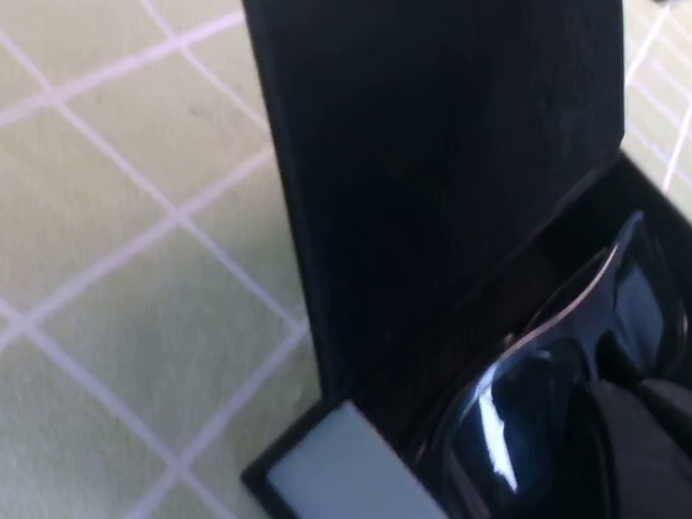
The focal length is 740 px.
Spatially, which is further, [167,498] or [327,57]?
[167,498]

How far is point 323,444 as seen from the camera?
0.138m

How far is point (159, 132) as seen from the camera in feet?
0.620

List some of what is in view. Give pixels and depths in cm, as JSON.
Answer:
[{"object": "lid", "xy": [445, 160], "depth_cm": 14.8}]

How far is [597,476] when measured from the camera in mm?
89

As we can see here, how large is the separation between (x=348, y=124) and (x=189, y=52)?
0.111 metres

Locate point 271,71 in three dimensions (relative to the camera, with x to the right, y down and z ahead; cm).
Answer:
(-1.0, -2.6, 10.4)

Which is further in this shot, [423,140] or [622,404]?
[423,140]

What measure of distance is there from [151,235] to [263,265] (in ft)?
0.092

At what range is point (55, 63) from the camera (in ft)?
0.601

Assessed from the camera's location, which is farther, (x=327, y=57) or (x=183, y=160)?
(x=183, y=160)

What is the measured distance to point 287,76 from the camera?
0.106 m

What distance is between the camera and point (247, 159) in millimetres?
201

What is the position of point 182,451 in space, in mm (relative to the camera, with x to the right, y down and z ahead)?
(-32, 37, 144)

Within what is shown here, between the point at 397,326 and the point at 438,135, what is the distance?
3.8 centimetres

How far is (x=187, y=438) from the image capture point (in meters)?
0.146

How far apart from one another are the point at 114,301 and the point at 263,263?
1.58 inches

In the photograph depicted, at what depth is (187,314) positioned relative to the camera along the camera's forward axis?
0.533ft
